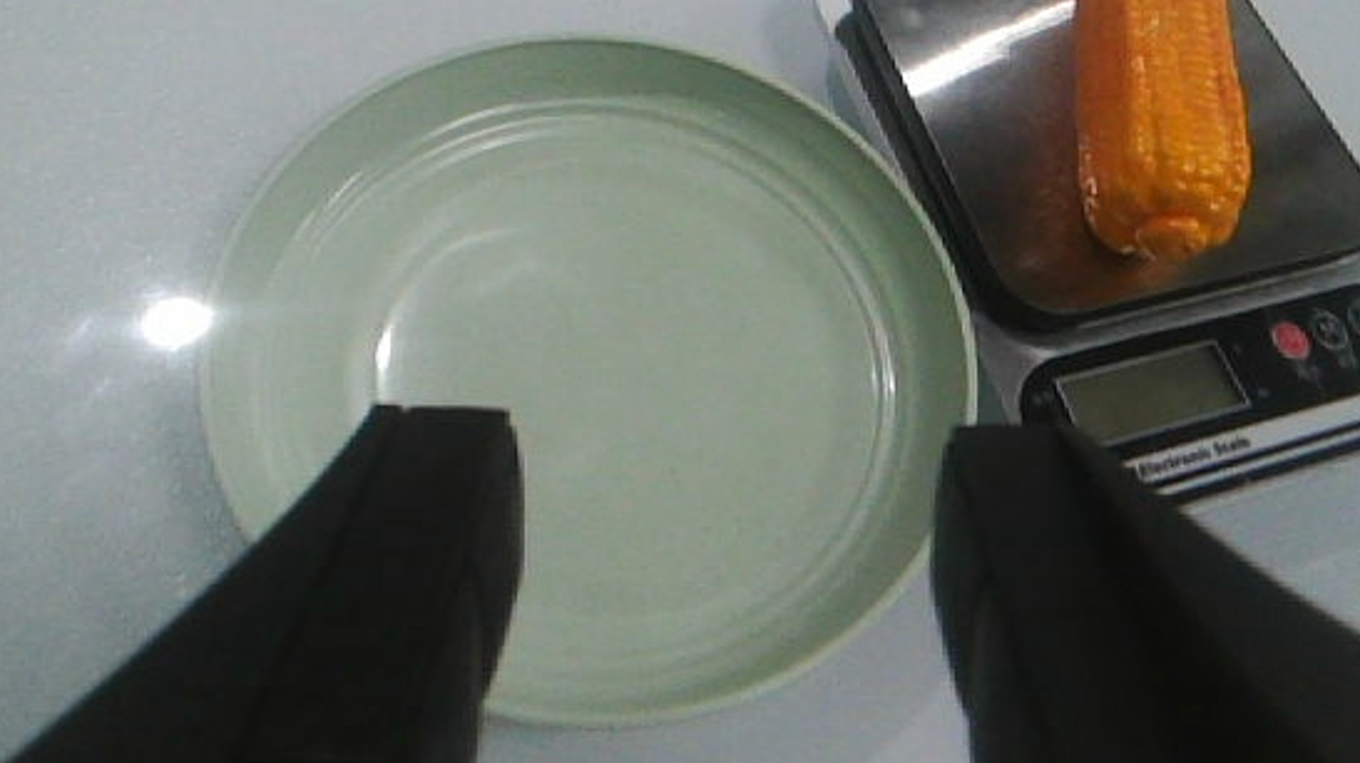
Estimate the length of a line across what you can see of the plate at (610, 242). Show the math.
True span ≈ 19.2 cm
Edges: (300, 149), (898, 587)
Apparent span = √((898 - 300)² + (587 - 149)²) = 741 px
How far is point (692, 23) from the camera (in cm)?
41.5
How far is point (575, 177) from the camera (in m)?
0.36
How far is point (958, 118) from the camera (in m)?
0.36
